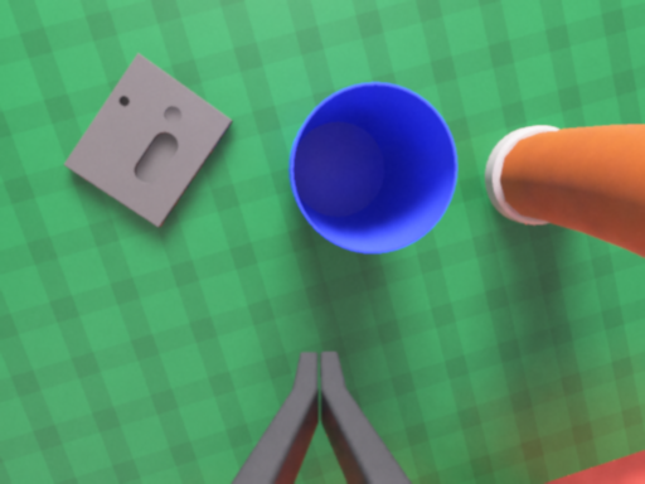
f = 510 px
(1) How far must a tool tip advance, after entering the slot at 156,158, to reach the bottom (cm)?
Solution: 0.7 centimetres.
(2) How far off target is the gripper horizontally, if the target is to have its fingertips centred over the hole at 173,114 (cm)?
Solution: 15.2 centimetres.
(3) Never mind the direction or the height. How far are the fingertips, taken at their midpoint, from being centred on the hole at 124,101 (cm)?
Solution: 18.7 centimetres.
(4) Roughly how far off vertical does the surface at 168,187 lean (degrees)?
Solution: 90 deg.
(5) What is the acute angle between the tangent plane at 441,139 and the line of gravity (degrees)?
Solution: 1 deg.
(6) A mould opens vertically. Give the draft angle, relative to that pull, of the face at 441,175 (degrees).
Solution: 1 deg.
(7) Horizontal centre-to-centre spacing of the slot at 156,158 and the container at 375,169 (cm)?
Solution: 15.8 centimetres.
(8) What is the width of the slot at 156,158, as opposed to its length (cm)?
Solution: 2.2 centimetres.
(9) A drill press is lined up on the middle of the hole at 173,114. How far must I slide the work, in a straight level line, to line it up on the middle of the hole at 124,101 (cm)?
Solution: 4.1 centimetres.
